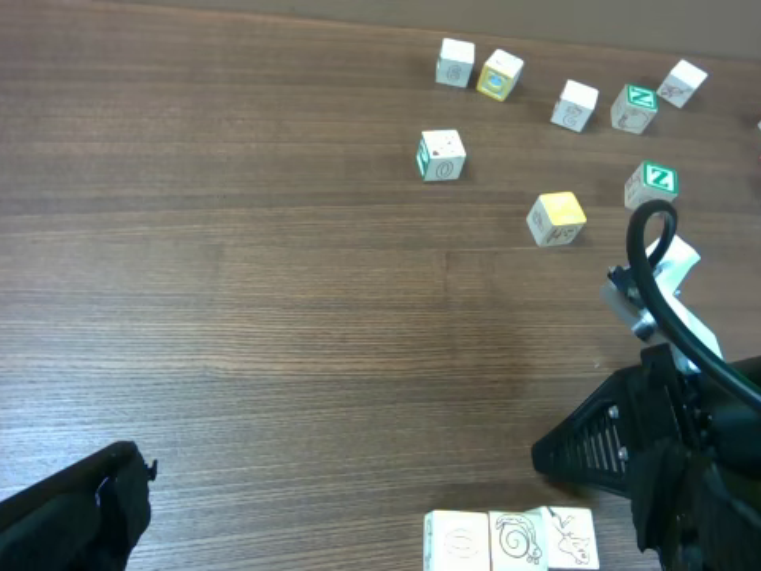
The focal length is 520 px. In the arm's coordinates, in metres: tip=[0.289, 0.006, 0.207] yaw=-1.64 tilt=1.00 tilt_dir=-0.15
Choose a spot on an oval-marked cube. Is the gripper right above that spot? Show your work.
Oval-marked cube: pixel (557, 219)
Going straight down, the gripper lands at: (344, 550)
Error right in the image ~ 0.145 m
Error up in the image ~ 0.225 m
Image right, in the arm's axes = (cos(yaw), sin(yaw)) = (cos(-1.64), sin(-1.64)) = (-0.069, -0.998)
Image up, in the arm's axes = (-sin(yaw), cos(yaw)) = (0.998, -0.069)
Move = error right * image right + error up * image up = 0.145 * (-0.069, -0.998) + 0.225 * (0.998, -0.069) = (0.215, -0.160) m
New position = tip + move = (0.289, 0.006) + (0.215, -0.160) = (0.504, -0.154) m
Length of the move = sqrt(0.215**2 + (-0.160)**2) = 0.268 m
Lined up (within 0.02 m)? 0.268 >= 0.02, so no
